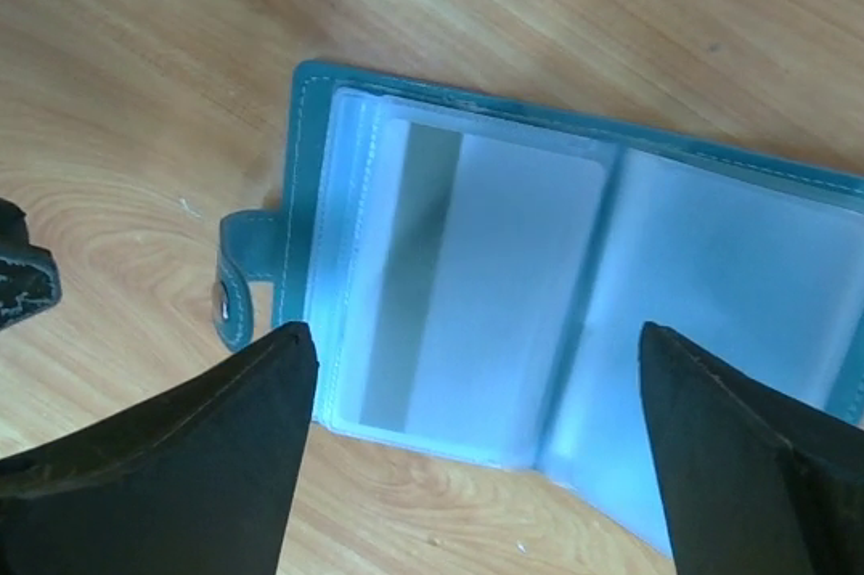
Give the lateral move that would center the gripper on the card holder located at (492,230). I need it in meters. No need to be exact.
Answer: 0.01 to the right
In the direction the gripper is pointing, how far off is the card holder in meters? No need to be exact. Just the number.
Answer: 0.03
